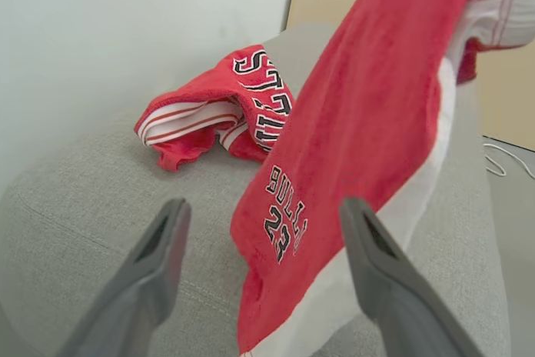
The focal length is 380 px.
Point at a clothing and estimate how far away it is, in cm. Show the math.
Location: (229, 108)
Edges: (159, 159), (284, 83)
Size in pixels = sqrt((284 - 159)**2 + (159 - 83)**2) = 146 px
Actual size ~ 16.1 cm
Distance from the camera = focal length * actual size / size in pixels = 380 * 16.1 / 146 = 41.9 cm
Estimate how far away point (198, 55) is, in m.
1.089
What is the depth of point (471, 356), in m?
0.062
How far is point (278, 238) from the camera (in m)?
0.251
